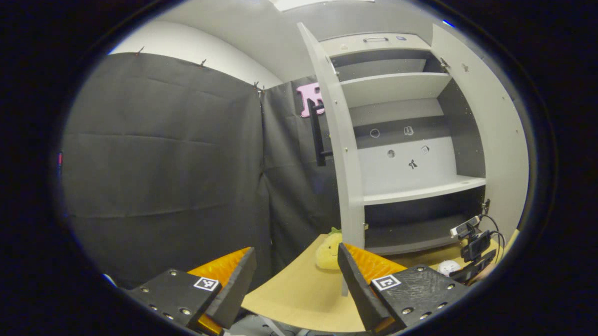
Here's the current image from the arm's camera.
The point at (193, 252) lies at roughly 649 mm from the camera.
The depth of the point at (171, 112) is 691 mm.
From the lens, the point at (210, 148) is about 920 mm away.
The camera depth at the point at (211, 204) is 845 mm.
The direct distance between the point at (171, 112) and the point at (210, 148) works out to 396 mm.
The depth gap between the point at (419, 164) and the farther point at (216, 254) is 220 mm.
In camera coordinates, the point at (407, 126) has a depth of 573 mm.
